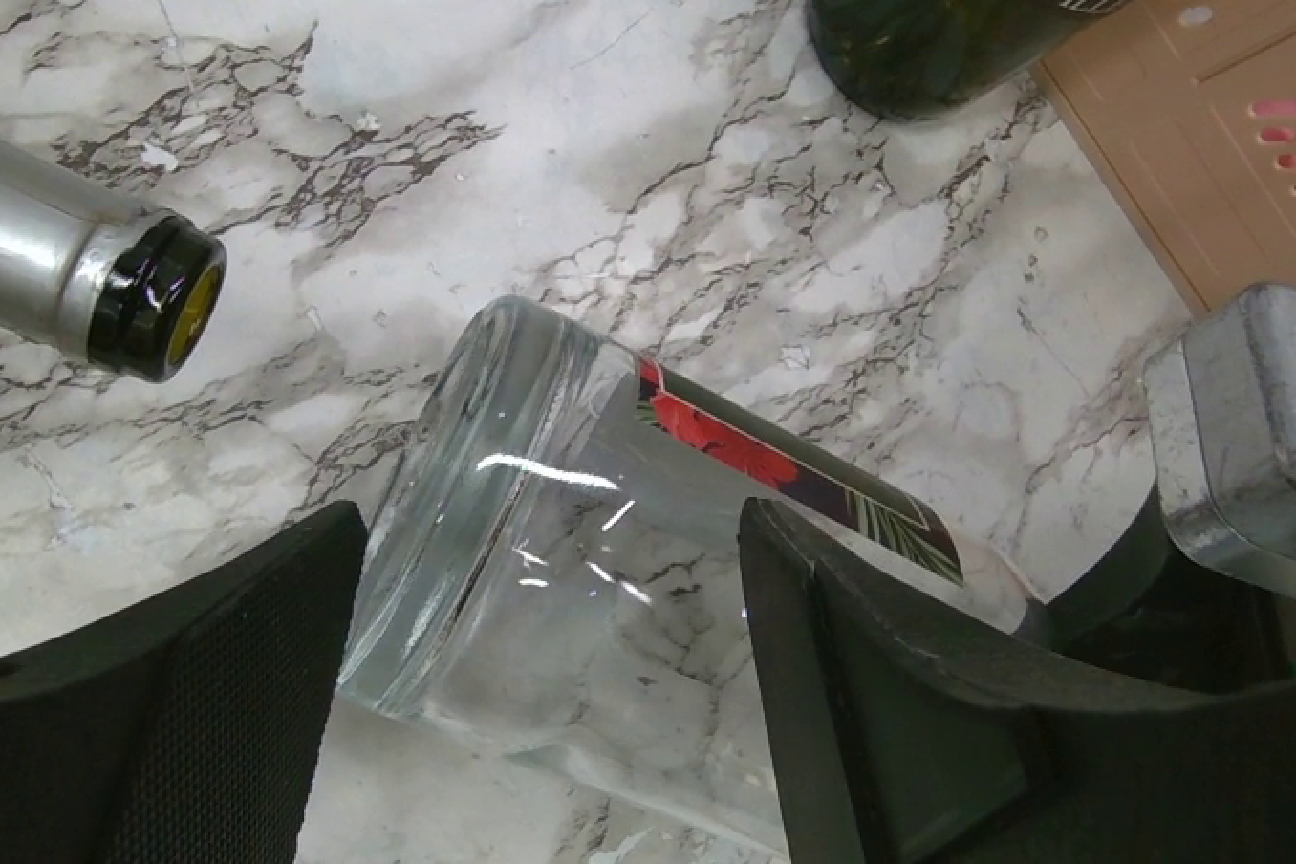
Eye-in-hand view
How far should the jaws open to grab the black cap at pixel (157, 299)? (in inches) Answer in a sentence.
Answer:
The real width of the black cap at pixel (157, 299) is roughly 0.7 in.
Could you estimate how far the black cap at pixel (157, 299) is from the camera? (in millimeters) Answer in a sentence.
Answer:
The camera is separated from the black cap at pixel (157, 299) by 130 mm.
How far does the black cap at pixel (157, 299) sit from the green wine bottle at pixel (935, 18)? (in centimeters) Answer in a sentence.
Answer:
The black cap at pixel (157, 299) lies at a distance from the green wine bottle at pixel (935, 18) of about 22.7 cm.
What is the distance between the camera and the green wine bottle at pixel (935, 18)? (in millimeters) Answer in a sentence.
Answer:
The distance from the camera to the green wine bottle at pixel (935, 18) is 243 mm.
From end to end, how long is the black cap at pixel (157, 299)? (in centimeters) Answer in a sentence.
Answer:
The estimated length of the black cap at pixel (157, 299) is 2.6 cm.
